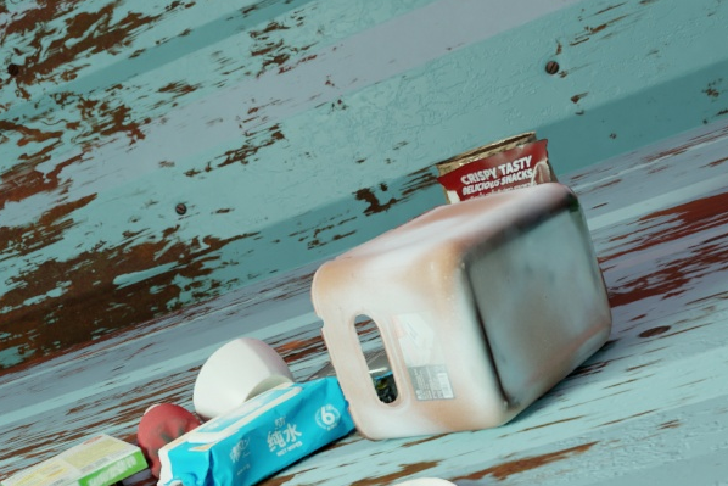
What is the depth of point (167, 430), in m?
1.242
